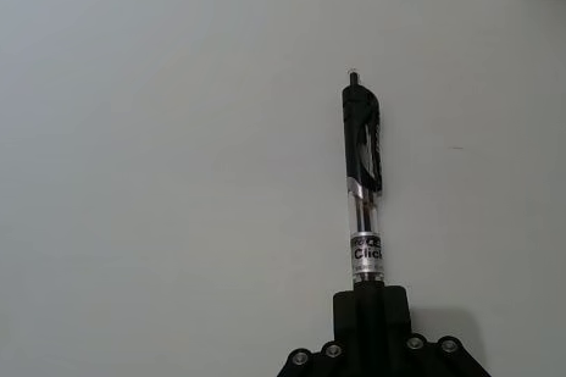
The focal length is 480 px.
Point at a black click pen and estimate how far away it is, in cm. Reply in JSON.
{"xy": [360, 166], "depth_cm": 18.9}
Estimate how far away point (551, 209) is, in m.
0.190
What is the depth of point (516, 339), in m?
0.170
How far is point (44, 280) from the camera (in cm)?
18.4
